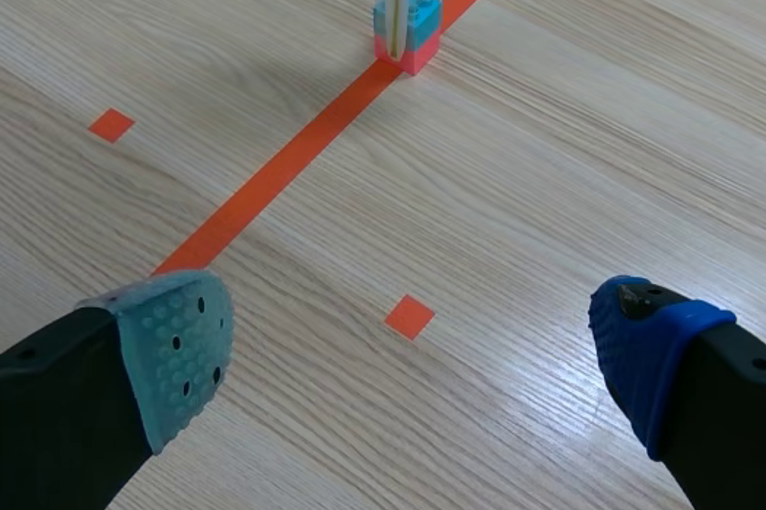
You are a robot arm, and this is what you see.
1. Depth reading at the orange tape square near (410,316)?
~30.9 cm
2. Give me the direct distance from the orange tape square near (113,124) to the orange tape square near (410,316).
~22.0 cm
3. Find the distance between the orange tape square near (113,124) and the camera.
~34.3 cm
